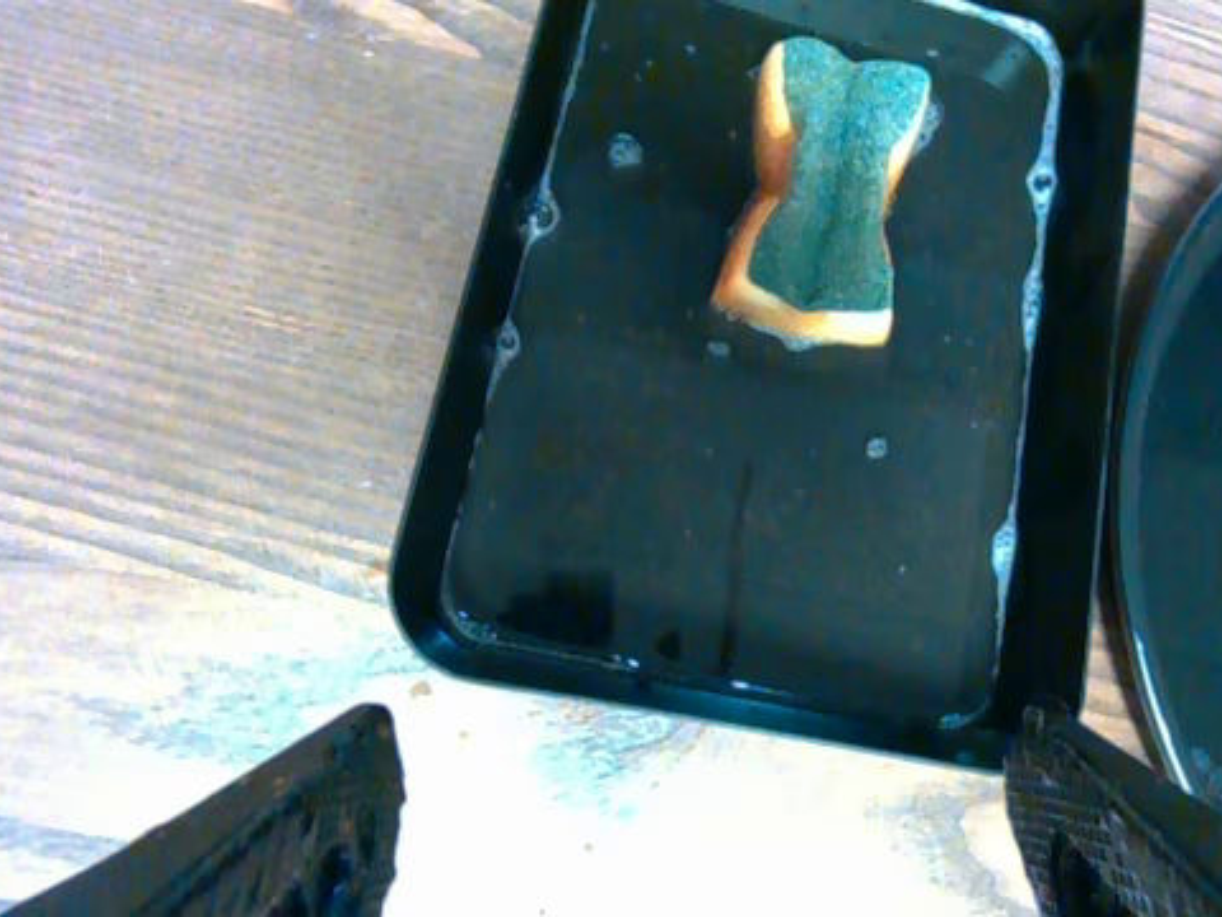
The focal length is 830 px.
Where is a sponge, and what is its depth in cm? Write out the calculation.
Location: (805, 281)
Edge pixels: (794, 345), (854, 61)
Size in pixels = sqrt((854 - 794)^2 + (345 - 61)^2) = 290 px
Actual size ≈ 9.0 cm
Depth = focal length * actual size / size in pixels = 830 * 9.0 / 290 = 25.8 cm
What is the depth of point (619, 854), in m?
0.233
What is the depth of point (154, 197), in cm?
24.4
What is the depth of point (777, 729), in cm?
23.8
